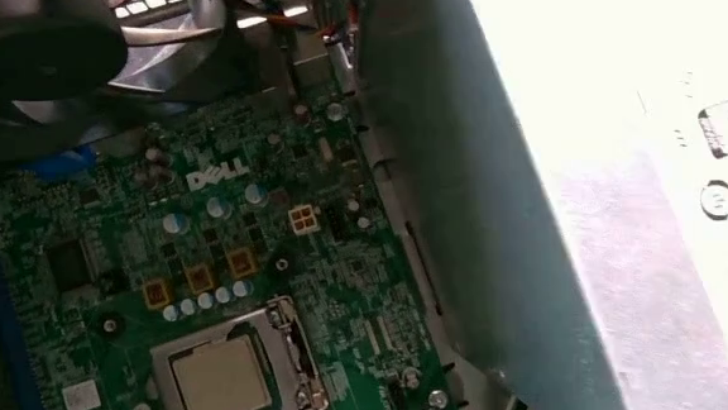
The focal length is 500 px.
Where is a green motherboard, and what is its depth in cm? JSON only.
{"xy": [215, 295], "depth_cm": 21.0}
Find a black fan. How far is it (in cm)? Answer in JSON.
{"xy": [52, 42], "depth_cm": 11.1}
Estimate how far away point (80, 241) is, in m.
0.208
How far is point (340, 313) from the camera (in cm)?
21.4
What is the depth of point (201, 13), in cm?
14.6
